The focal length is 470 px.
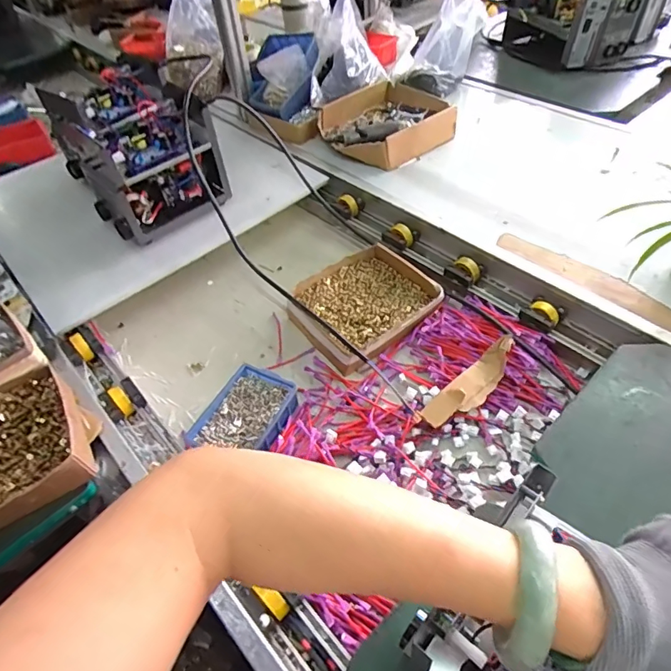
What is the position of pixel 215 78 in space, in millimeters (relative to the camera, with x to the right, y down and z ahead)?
(-316, -678, 1249)

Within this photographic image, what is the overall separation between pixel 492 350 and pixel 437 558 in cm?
50.7

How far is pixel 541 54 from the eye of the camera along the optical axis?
4.226ft

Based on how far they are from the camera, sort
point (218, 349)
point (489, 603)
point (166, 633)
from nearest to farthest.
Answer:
1. point (166, 633)
2. point (489, 603)
3. point (218, 349)

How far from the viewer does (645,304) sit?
2.268 feet

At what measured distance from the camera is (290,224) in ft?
3.24

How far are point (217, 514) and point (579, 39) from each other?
53.40 inches

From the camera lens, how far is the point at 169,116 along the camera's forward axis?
883 mm

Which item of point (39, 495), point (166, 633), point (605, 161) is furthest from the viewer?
point (605, 161)

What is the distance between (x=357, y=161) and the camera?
39.37 inches

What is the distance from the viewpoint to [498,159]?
960mm

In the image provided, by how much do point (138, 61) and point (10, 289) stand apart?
50.9cm

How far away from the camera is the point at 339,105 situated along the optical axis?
3.511 ft

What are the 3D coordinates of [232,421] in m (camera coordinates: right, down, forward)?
(-0.148, 0.123, 0.678)

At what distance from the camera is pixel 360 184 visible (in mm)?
976

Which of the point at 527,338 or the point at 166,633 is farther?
the point at 527,338

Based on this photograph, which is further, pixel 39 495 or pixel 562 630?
pixel 39 495

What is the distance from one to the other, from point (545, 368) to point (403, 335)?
21.8cm

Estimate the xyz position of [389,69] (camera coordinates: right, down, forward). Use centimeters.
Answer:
(13.8, -68.0, 120.8)

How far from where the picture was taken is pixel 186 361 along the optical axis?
31.57 inches

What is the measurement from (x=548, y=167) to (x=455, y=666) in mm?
892

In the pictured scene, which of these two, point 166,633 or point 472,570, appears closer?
point 166,633

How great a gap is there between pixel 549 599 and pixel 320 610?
36.1 centimetres
